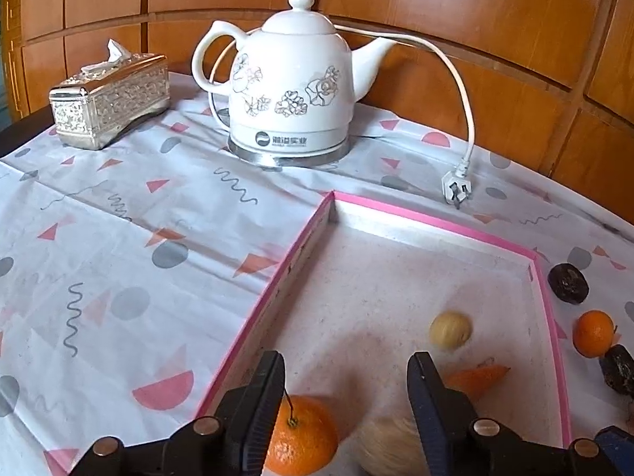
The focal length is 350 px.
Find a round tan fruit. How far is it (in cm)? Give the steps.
Location: (451, 330)
Endpoints: (443, 352), (457, 311)
Span in the image = √((457 − 443)² + (352 − 311)²) = 43 px
Physical span ≈ 2.8 cm
Distance from the camera = focal length × physical span ÷ span in the image = 350 × 2.8 ÷ 43 = 22.8 cm
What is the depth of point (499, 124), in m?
0.42
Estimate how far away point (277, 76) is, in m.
0.31
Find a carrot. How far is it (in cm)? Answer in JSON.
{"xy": [478, 377], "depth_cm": 18.9}
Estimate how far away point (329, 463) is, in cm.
15.5
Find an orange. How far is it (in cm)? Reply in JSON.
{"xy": [299, 437], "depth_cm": 13.4}
